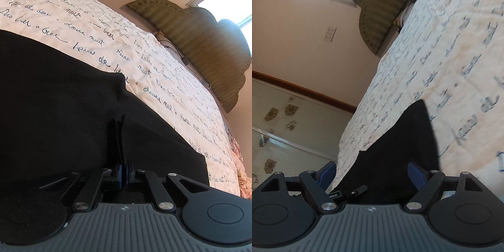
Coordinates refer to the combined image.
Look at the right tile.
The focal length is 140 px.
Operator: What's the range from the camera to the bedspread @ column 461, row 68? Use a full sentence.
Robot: Seen from the camera, the bedspread @ column 461, row 68 lies at a depth of 14.5 centimeters.
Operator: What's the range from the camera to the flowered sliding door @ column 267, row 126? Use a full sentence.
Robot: Seen from the camera, the flowered sliding door @ column 267, row 126 lies at a depth of 113.1 centimeters.
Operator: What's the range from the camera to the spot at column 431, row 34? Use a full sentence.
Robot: Seen from the camera, the spot at column 431, row 34 lies at a depth of 23.7 centimeters.
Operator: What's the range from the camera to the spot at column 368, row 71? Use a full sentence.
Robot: Seen from the camera, the spot at column 368, row 71 lies at a depth of 154.8 centimeters.
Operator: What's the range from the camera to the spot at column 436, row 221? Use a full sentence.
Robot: Seen from the camera, the spot at column 436, row 221 lies at a depth of 4.7 centimeters.
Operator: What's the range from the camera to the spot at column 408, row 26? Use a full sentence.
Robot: Seen from the camera, the spot at column 408, row 26 lies at a depth of 40.1 centimeters.
